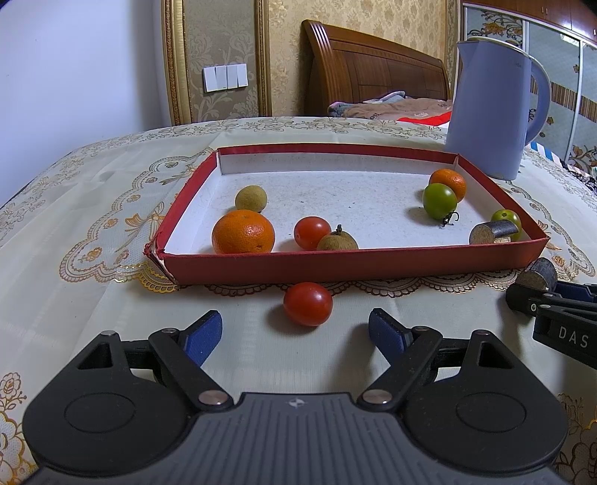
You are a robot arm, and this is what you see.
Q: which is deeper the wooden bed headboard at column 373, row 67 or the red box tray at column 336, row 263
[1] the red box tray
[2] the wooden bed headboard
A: 2
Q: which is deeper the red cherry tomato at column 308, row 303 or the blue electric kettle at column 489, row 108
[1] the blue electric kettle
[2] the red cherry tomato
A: 1
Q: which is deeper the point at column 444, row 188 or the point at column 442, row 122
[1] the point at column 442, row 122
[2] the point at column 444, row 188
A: 1
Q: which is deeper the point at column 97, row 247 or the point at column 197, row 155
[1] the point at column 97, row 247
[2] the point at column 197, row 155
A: 2
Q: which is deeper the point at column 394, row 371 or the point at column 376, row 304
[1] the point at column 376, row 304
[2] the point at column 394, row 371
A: 1
